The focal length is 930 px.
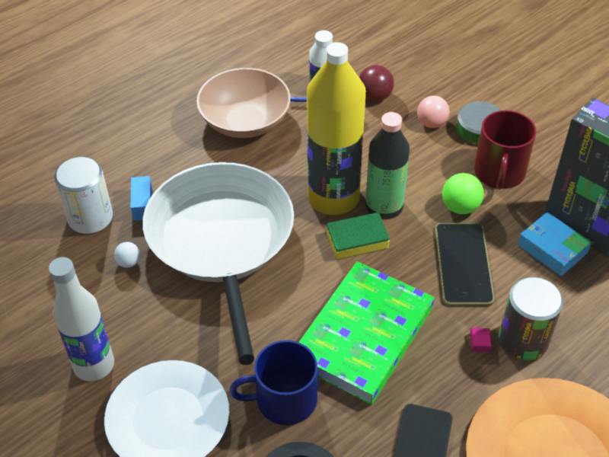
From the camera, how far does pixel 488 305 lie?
1.42 m

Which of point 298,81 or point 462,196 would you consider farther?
point 298,81

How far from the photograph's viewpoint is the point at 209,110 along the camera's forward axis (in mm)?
1684

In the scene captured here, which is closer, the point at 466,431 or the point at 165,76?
the point at 466,431

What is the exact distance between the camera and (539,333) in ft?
4.28

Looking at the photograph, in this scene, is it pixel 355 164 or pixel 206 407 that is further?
pixel 355 164

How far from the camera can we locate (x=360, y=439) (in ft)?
4.21

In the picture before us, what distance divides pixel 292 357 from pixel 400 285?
0.21 meters

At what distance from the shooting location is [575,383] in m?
1.32

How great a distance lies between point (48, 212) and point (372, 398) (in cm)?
63.6

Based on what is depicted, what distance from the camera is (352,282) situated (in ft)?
4.67

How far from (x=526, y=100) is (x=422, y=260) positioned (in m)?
0.43

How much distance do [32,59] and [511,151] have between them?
93.4cm

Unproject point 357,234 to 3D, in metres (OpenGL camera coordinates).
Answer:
(0.084, -0.010, -1.486)

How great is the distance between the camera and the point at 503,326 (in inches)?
53.12

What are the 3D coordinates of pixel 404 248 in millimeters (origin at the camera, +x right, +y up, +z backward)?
(161, -32, -1500)

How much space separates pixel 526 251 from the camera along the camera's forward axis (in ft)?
4.90

